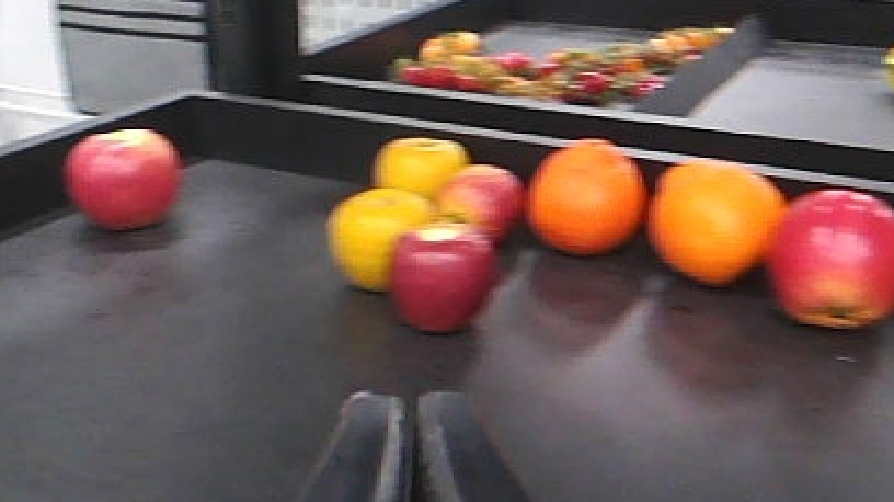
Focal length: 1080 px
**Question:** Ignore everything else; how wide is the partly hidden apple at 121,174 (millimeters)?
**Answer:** My estimate is 98 millimeters.

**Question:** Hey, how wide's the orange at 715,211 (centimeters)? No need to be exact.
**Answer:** Close to 9 centimeters.

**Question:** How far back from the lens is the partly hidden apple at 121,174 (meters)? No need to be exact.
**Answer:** Roughly 0.94 meters.

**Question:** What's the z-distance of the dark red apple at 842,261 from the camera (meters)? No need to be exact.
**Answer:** I'd say 0.73 meters.

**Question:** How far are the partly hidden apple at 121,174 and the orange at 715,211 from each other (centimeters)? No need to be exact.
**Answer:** Just about 49 centimeters.

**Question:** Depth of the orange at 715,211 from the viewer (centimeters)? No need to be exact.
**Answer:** 81 centimeters.

